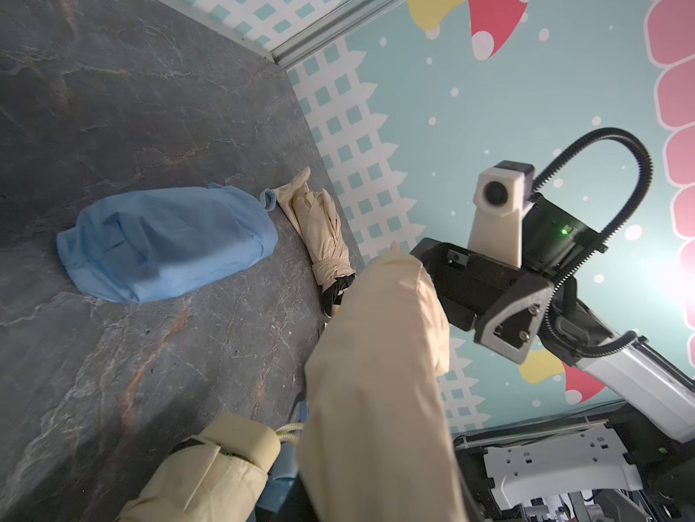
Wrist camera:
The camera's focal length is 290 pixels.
So which is further, point (217, 342) or the strapped beige umbrella seen at (321, 225)?
A. point (217, 342) B. the strapped beige umbrella seen at (321, 225)
B

Distance from point (331, 143) to point (131, 110)?
A. 9 inches B. 18 inches C. 6 inches D. 12 inches
B

Quick one: depth of the blue sleeve seen at (168, 244)?
A. 7 inches B. 4 inches C. 25 inches D. 14 inches
A

